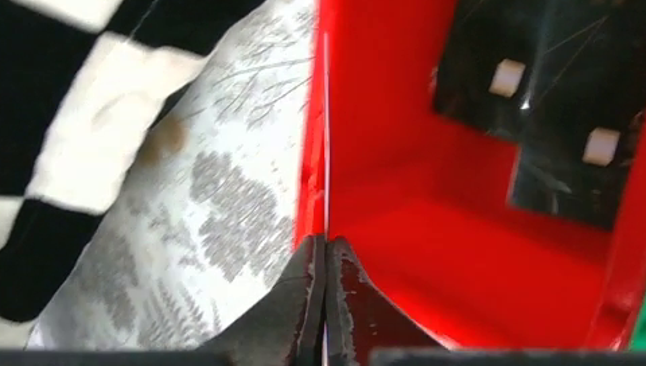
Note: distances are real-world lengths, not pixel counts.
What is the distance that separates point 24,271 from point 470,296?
0.355 metres

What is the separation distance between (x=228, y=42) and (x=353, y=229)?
0.176 meters

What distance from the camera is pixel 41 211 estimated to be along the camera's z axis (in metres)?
0.381

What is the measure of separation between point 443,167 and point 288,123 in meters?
0.108

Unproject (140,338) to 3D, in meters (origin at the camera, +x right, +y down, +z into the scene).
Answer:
(-0.160, 0.136, 0.514)

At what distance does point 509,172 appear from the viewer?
0.235 m

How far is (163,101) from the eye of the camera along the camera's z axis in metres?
0.333

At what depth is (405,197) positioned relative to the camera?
0.247 m

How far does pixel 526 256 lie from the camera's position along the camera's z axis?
21.8 centimetres

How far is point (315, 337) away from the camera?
0.087 m

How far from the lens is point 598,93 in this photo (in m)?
0.196

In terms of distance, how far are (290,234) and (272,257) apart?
0.96 inches

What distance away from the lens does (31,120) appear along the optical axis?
314mm

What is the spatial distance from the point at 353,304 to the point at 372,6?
0.438ft

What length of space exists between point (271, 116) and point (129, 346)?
30.4cm

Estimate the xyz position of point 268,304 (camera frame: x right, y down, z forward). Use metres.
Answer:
(-0.009, 0.020, 0.097)

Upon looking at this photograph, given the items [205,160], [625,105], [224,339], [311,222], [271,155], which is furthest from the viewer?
[205,160]

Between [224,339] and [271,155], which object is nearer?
[224,339]

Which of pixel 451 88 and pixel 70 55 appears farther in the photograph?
pixel 70 55

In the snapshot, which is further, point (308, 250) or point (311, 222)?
point (311, 222)

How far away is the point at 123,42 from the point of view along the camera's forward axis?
281 millimetres

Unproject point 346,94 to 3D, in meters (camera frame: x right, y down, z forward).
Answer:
(0.008, -0.031, 0.207)

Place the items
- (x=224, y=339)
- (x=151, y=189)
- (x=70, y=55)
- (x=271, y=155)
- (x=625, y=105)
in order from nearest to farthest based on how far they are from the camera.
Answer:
(x=224, y=339) < (x=625, y=105) < (x=70, y=55) < (x=271, y=155) < (x=151, y=189)
